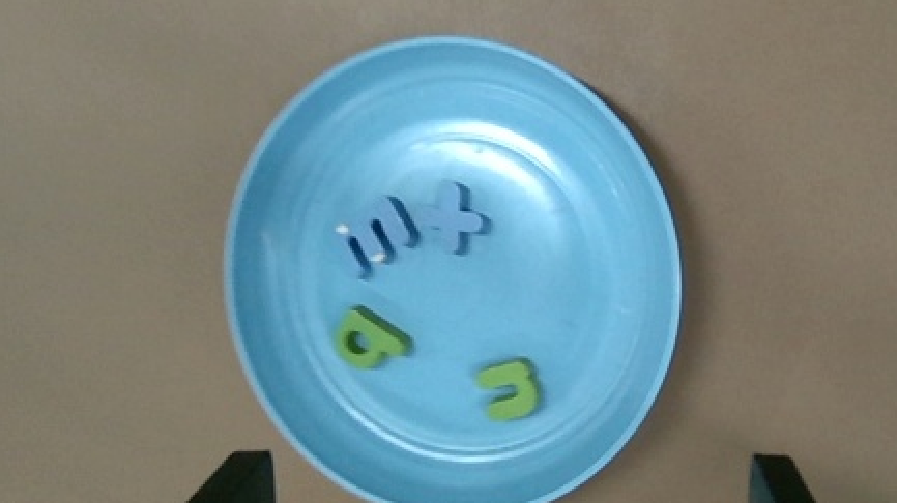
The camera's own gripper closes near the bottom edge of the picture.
Operator: How far forward must the end effector still travel before its fingertips draw level with the blue plate seen at x=288, y=313?
a) 19.6 centimeters b) 31.8 centimeters c) 12.0 centimeters
Robot: a
Operator: left or right for the blue plate seen at x=288, y=313
a) left b) right
Robot: a
